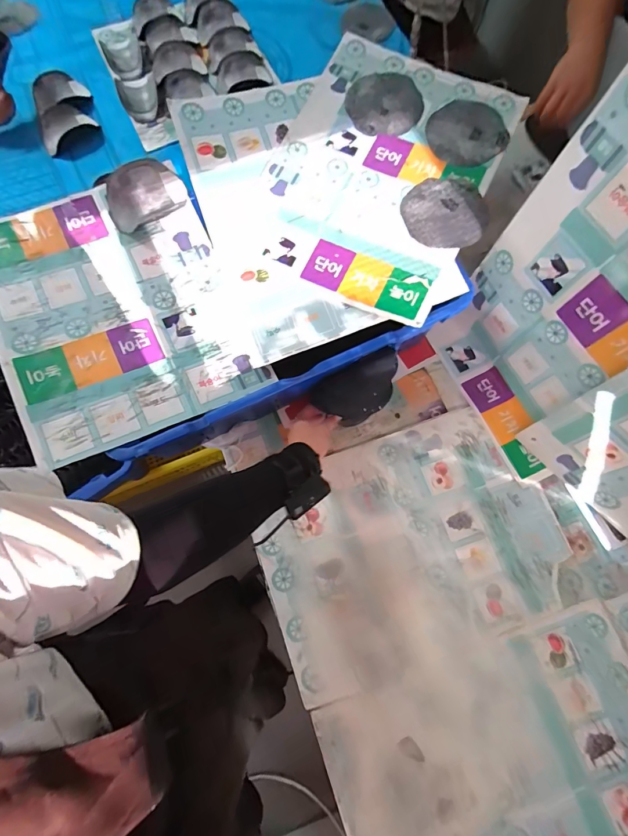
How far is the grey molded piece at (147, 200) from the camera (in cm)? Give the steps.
Opposite edges: (110, 215), (180, 178)
Actual span ≈ 14.1 cm
Span in the image = √((180 − 110)² + (215 − 178)²) = 79 px
Focal length ≈ 390 px
Distance from the camera = focal length × actual span ÷ span in the image = 390 × 14.1 ÷ 79 = 69.6 cm
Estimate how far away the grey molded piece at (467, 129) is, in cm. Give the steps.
Opposite edges: (424, 133), (509, 133)
Actual span ≈ 16.0 cm
Span in the image = 509 − 424 = 85 px
Distance from the camera = focal length × actual span ÷ span in the image = 390 × 16.0 ÷ 85 = 73.4 cm
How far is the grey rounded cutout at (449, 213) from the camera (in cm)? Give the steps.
Opposite edges: (400, 213), (488, 213)
Actual span ≈ 15.8 cm
Span in the image = 488 − 400 = 88 px
Distance from the camera = focal length × actual span ÷ span in the image = 390 × 15.8 ÷ 88 = 70.0 cm
